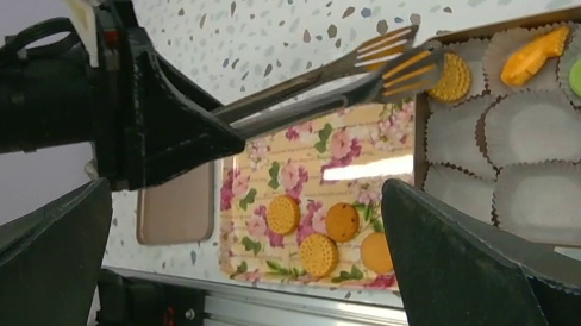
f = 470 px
### How far left or right of the fingertips is the orange fish-shaped cookie? Measure in metres.
0.240 meters to the right.

### Give the straight-line distance between the flowered tray at 320,162 and the tool tip. Measure in metres.
Approx. 0.421 meters.

### What forward advance puts the fingertips level with the orange fish-shaped cookie? Measure in metres.
Approx. 0.222 meters.

